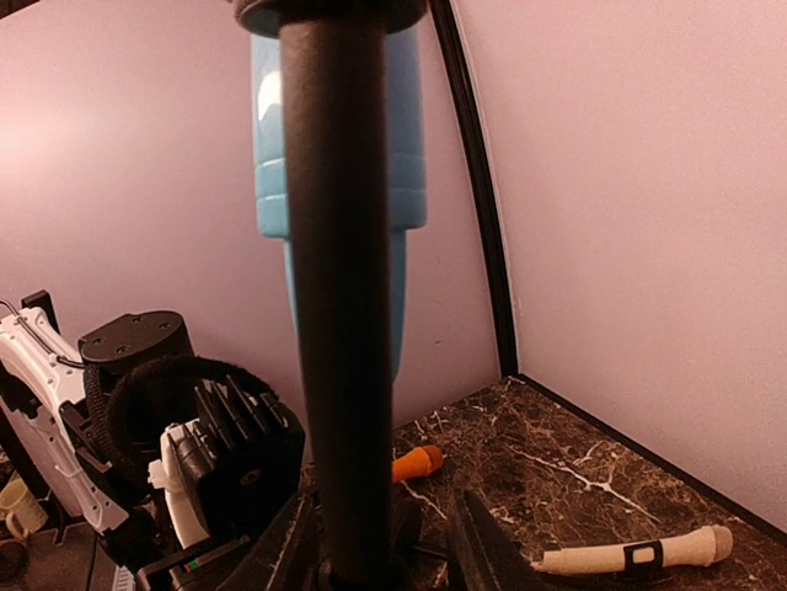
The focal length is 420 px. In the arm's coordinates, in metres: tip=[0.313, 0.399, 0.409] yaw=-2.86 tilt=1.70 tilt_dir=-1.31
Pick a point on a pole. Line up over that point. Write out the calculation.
Pole: at (346, 309)
Spot straight below the gripper: below the image
Gap right in the image ≈ 0.008 m
Gap up in the image ≈ -0.024 m (measured parallel to the ground, though from here the point appears above the landing spot)
Image right, in the arm's axes = (cos(yaw), sin(yaw)) = (cos(-2.86), sin(-2.86)) = (-0.961, -0.278)
Image up, in the arm's axes = (-sin(yaw), cos(yaw)) = (0.278, -0.961)
Move = gap right * image right + gap up * image up = 0.008 * (-0.961, -0.278) + (-0.024) * (0.278, -0.961) = (-0.014, 0.021) m
Target = tip + move = (0.313, 0.399) + (-0.014, 0.021) = (0.299, 0.420) m
Distance to move = sqrt((-0.014)^2 + 0.021^2) = 0.025 m
Lined up already (within 0.02 m)? 0.025 >= 0.02, so no
